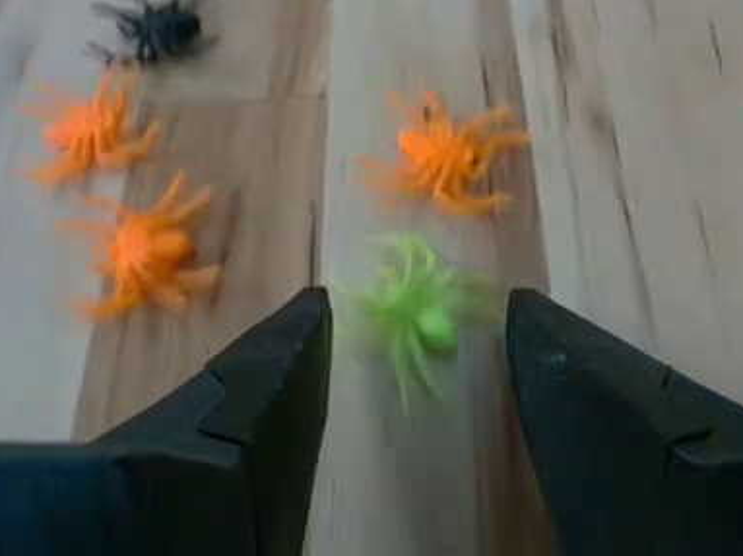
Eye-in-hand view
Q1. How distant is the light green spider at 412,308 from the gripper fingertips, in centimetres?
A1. It's 1.0 centimetres.

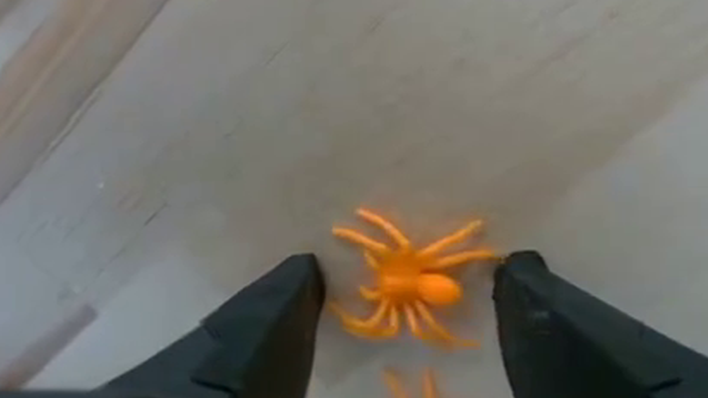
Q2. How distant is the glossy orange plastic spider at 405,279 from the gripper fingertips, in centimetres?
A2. It's 1.1 centimetres.

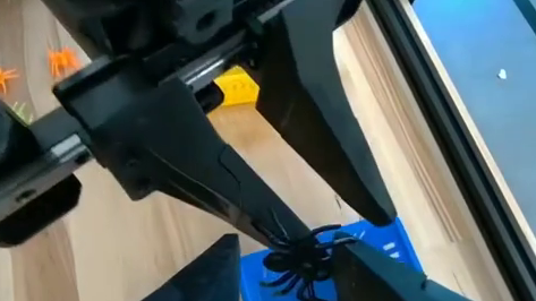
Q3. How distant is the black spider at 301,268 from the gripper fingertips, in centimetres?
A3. It's 1.3 centimetres.

